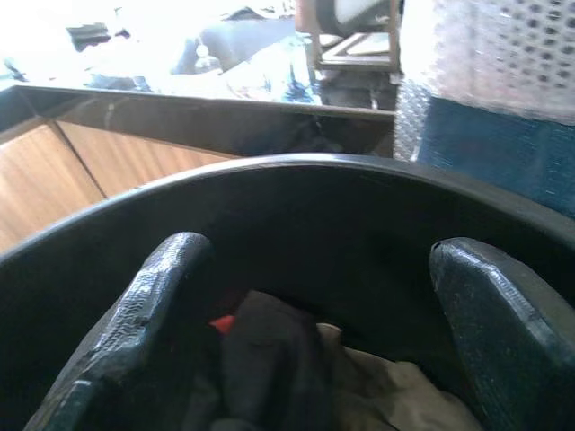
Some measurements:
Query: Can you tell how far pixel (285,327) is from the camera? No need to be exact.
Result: It's about 23 cm away.
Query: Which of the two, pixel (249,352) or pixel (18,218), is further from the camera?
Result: Pixel (18,218) is the farther one.
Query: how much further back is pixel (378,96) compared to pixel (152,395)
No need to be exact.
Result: Roughly 37 cm farther from the camera.
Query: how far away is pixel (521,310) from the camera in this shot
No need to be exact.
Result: It's roughly 7 cm from the lens.
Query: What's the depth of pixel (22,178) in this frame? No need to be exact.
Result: Maybe 108 cm.
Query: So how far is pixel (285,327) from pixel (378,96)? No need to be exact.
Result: roughly 31 cm
